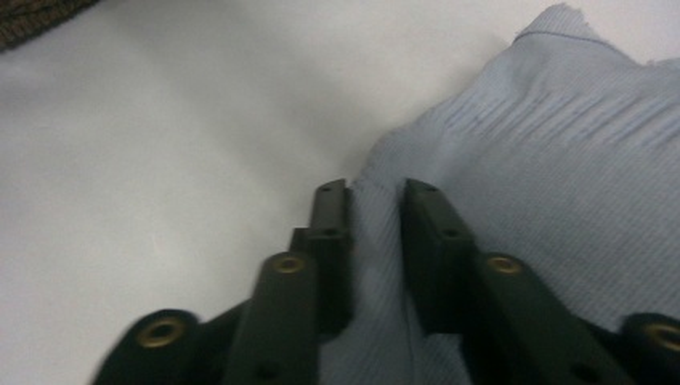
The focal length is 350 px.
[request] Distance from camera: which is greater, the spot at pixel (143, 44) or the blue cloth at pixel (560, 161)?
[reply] The spot at pixel (143, 44) is deeper.
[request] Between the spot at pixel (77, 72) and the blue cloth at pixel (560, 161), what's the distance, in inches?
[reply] Approximately 6.8 in.
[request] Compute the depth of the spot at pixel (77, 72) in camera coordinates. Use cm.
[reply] It's roughly 13.7 cm from the lens.
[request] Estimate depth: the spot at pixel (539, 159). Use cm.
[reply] Around 8.9 cm.
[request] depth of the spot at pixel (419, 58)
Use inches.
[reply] It's roughly 5.7 in from the lens.
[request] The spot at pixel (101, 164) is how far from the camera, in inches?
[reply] 4.8 in from the camera.
